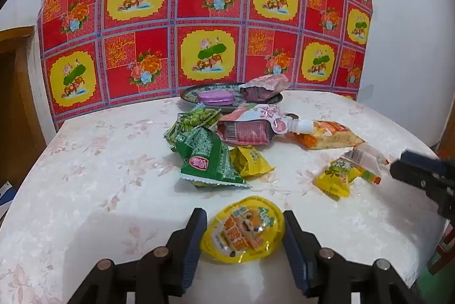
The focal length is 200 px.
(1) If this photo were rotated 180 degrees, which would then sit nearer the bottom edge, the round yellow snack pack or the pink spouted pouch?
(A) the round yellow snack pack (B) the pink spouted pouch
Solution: B
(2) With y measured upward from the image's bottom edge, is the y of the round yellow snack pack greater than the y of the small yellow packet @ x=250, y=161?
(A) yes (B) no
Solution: B
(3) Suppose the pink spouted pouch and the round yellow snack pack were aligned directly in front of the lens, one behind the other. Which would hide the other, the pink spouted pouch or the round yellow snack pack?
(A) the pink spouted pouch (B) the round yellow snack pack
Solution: B
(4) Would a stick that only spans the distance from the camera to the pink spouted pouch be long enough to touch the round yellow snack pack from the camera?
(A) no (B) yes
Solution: B
